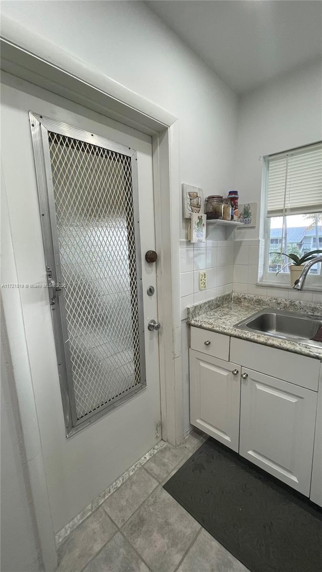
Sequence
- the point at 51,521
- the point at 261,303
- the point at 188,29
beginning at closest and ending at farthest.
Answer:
the point at 51,521 → the point at 188,29 → the point at 261,303

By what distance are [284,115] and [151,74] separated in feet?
3.22

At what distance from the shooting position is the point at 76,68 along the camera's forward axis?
2.67 feet

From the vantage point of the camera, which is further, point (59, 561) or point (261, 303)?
point (261, 303)

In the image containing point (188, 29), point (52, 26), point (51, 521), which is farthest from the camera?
point (188, 29)

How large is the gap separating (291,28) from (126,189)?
1199mm

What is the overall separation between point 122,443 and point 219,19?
2.31m

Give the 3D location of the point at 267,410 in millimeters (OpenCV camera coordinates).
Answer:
(574, 674, 1203)

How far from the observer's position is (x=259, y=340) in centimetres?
117

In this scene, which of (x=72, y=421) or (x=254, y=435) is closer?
(x=72, y=421)

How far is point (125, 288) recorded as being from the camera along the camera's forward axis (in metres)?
1.21

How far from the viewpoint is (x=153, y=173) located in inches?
50.1

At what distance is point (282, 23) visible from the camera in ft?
3.70

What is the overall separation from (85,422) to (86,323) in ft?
1.65

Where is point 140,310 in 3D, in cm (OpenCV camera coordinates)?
(-12, 14, 129)

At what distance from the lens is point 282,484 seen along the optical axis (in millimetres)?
1275

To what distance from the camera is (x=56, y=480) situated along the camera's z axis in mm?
1028

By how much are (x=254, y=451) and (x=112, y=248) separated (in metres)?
1.41

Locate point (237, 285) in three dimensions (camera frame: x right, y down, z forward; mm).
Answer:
(648, -6, 1896)

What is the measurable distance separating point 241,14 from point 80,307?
1605 millimetres

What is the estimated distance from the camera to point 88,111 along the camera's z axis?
0.99m

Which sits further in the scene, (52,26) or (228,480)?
(228,480)

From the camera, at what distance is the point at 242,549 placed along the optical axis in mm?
1010
